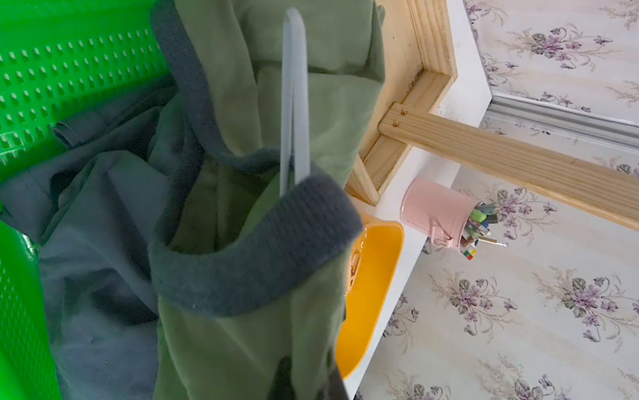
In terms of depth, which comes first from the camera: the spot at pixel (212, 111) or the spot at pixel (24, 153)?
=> spot at pixel (212, 111)
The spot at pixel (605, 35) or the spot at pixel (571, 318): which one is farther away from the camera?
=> spot at pixel (571, 318)
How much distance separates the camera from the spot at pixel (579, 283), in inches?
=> 31.2
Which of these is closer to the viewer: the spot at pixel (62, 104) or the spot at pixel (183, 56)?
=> spot at pixel (183, 56)
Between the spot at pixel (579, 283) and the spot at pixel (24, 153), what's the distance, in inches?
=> 35.9
